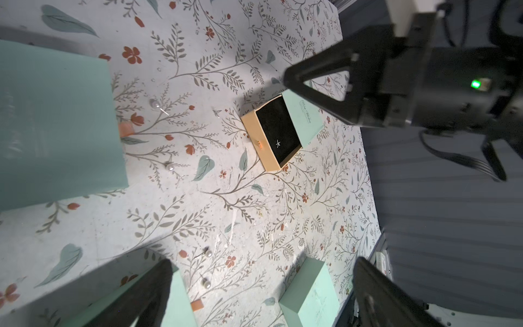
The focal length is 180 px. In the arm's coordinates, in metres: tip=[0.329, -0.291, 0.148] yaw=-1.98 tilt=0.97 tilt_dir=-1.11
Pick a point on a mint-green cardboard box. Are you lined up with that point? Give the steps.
Mint-green cardboard box: at (309, 304)
Where the gripper would land, going straight down: (174, 237)
Offset right in the picture ≈ 0.189 m
Offset up in the picture ≈ -0.104 m
Picture right, in the arm's axes = (cos(yaw), sin(yaw)) = (cos(-1.98), sin(-1.98)) = (-0.398, -0.917)
Picture up, in the arm's axes = (-sin(yaw), cos(yaw)) = (0.917, -0.398)
Move = offset right * picture right + offset up * picture up = 0.189 * (-0.398, -0.917) + (-0.104) * (0.917, -0.398) = (-0.171, -0.132) m
Goal = tip + move = (0.329, -0.291) + (-0.171, -0.132) = (0.158, -0.423) m
Length of the move = sqrt((-0.171)^2 + (-0.132)^2) = 0.216 m
Lined up (within 0.02 m)? 0.216 >= 0.02, so no
